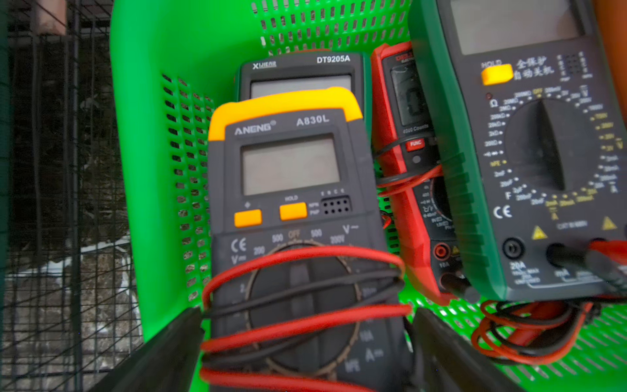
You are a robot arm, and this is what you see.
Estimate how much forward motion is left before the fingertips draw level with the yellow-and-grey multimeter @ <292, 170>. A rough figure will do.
2 cm
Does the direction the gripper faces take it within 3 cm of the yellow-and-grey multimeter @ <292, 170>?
no
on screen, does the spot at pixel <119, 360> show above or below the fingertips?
below
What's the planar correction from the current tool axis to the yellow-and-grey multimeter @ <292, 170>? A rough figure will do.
left by 1 cm, up by 6 cm
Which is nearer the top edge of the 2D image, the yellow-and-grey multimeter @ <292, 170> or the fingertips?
the yellow-and-grey multimeter @ <292, 170>
